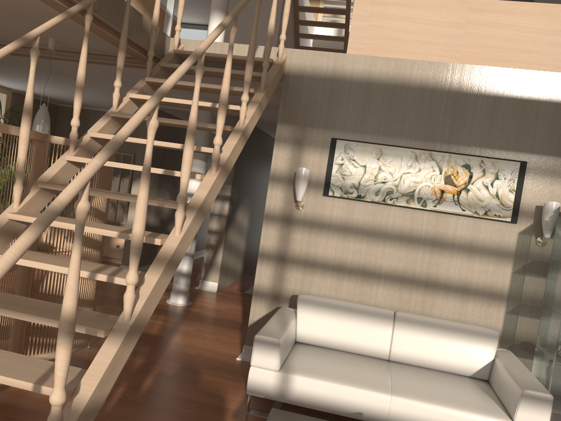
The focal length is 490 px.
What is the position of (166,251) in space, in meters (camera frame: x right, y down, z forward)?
(-0.55, 0.20, 2.34)

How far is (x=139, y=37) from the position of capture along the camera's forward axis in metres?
3.81

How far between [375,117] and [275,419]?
97.8 inches

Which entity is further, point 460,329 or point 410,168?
point 410,168

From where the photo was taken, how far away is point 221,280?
676 cm

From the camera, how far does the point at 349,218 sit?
4.05 meters

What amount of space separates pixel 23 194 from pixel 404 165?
2746 millimetres

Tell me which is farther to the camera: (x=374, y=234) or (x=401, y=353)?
(x=374, y=234)

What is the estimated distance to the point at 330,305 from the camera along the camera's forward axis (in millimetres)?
3651

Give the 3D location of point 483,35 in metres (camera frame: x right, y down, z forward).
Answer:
(1.68, -1.45, 4.01)

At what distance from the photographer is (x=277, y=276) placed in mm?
4169

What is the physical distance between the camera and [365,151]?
4000 mm

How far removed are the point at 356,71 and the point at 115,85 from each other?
1.91 m

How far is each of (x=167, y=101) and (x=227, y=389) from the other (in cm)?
213

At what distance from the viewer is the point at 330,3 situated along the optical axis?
39.4 feet

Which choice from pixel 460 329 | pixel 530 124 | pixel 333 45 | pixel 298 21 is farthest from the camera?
pixel 333 45

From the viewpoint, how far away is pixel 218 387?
3.58 m

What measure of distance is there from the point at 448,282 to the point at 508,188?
868 millimetres

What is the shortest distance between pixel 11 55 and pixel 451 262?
444 centimetres

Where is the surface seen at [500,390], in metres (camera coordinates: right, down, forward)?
(1.41, 1.15, 3.11)

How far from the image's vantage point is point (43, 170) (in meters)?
3.19

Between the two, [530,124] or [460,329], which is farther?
[530,124]

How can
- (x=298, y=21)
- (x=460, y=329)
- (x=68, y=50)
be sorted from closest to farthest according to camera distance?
(x=460, y=329) < (x=68, y=50) < (x=298, y=21)
